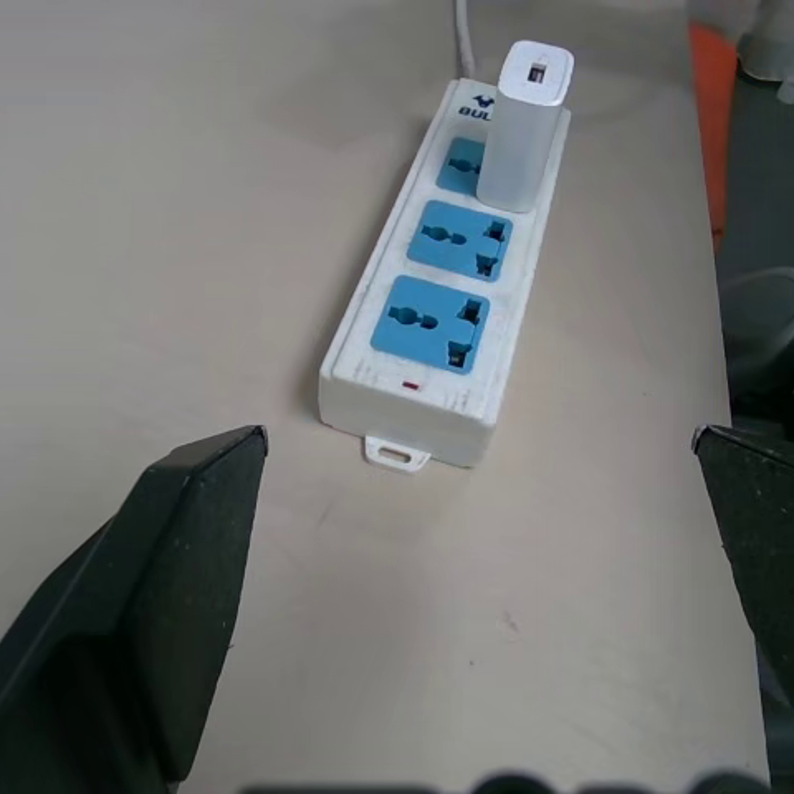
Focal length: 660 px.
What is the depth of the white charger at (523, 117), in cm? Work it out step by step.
Physical size ≈ 5.5 cm
Endpoints: (499, 206), (544, 44)
Size in pixels = sqrt((544 - 499)^2 + (206 - 44)^2) = 168 px
Distance = focal length * physical size / size in pixels = 660 * 5.5 / 168 = 21.6 cm
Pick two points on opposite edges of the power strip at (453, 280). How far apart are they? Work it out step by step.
Physical size ≈ 5.4 cm
Endpoints: (373, 255), (524, 304)
Size in pixels = sqrt((524 - 373)^2 + (304 - 255)^2) = 159 px
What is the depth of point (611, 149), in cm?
32.5
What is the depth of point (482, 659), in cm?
18.7
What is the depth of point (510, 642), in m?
0.190
